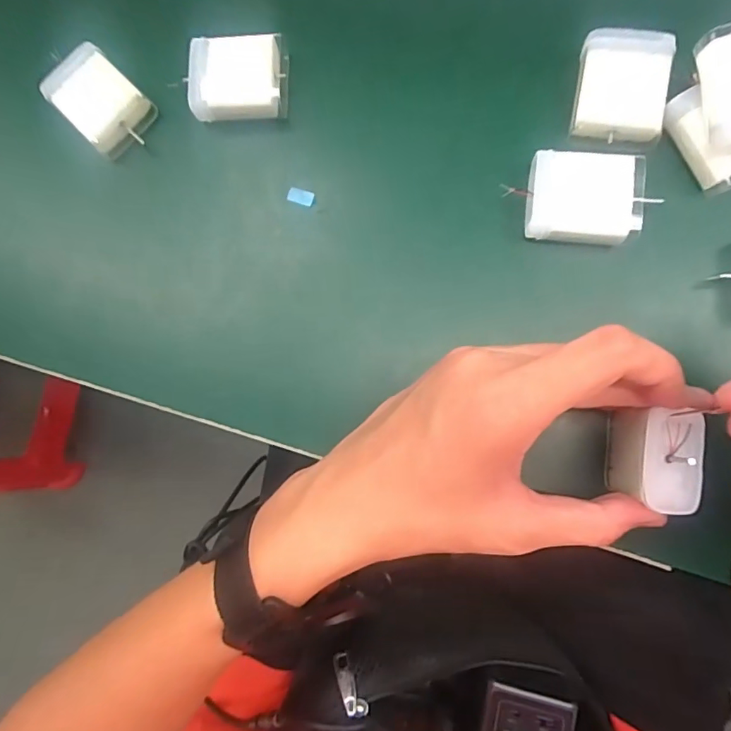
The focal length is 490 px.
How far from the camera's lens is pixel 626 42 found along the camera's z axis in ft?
0.79

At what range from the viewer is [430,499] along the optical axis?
0.19m

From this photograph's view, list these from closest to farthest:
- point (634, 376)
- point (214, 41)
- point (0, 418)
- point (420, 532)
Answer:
1. point (634, 376)
2. point (420, 532)
3. point (214, 41)
4. point (0, 418)

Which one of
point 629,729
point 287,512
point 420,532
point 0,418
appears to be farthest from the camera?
point 0,418

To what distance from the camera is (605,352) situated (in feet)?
0.55

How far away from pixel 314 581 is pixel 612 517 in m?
0.13

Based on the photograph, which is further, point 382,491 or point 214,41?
point 214,41

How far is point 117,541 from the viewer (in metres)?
1.18

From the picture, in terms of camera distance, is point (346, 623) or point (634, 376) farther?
point (346, 623)

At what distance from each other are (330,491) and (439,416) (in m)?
0.06

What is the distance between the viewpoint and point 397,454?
194 mm

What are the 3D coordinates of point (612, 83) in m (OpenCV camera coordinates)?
(0.121, -0.138, 0.240)

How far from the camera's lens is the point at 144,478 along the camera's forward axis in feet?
3.87

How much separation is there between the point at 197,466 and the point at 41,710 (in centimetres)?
105.0

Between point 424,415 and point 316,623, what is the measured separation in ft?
0.78

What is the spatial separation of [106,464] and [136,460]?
6.8 centimetres

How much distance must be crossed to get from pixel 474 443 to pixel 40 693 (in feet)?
0.88

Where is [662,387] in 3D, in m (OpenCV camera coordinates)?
(0.107, 0.008, 0.176)

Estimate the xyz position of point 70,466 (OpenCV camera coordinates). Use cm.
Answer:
(-61.0, 21.0, 100.9)

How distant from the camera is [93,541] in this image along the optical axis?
1.14 metres

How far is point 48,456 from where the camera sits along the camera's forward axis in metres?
0.95

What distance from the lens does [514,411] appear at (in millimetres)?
167

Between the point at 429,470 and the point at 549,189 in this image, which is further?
the point at 549,189
